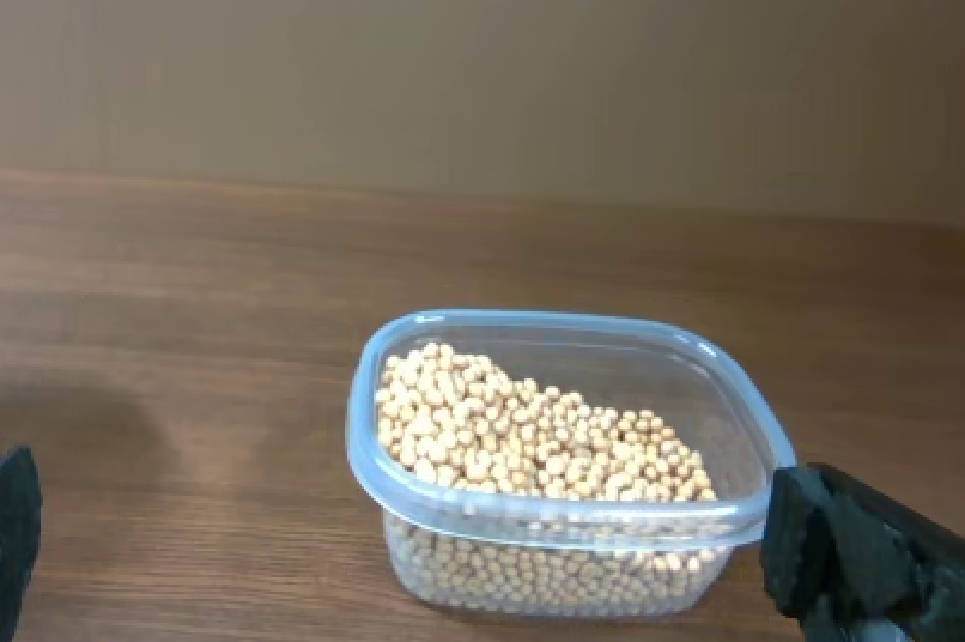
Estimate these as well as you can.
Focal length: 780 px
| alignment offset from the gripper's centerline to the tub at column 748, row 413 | right 12.8 centimeters, down 12.4 centimeters |
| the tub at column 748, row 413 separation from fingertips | 24.7 centimeters |
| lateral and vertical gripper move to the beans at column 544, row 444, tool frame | right 5.0 centimeters, down 14.0 centimeters |
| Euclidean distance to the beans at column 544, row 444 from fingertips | 22.7 centimeters |
